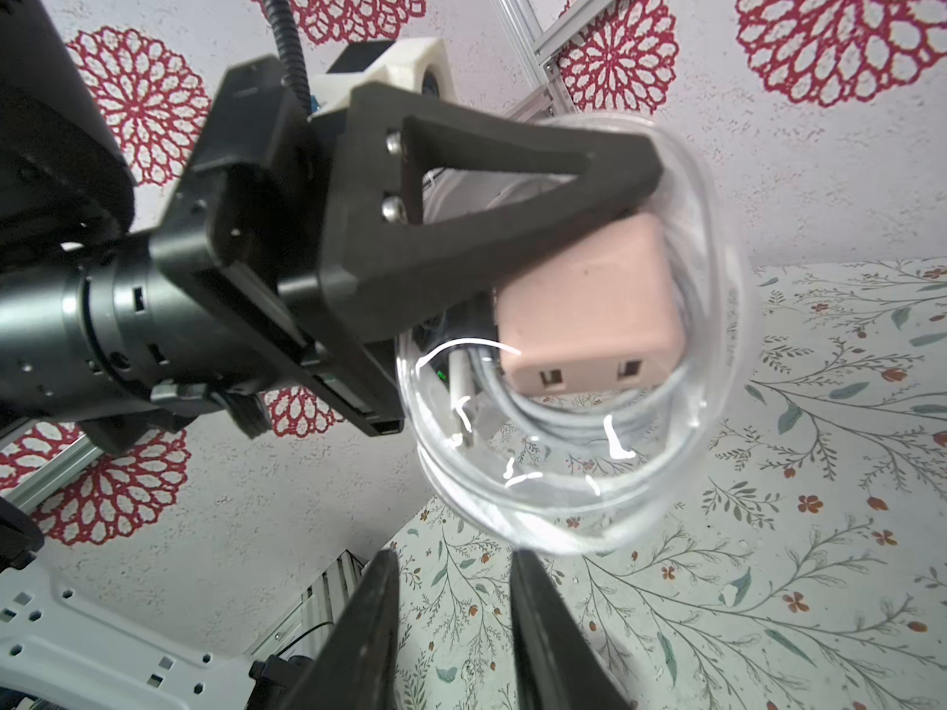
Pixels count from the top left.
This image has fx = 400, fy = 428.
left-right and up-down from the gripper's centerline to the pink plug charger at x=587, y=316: 29 millimeters to the right, 54 millimeters up
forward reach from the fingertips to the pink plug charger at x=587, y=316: 19 millimeters
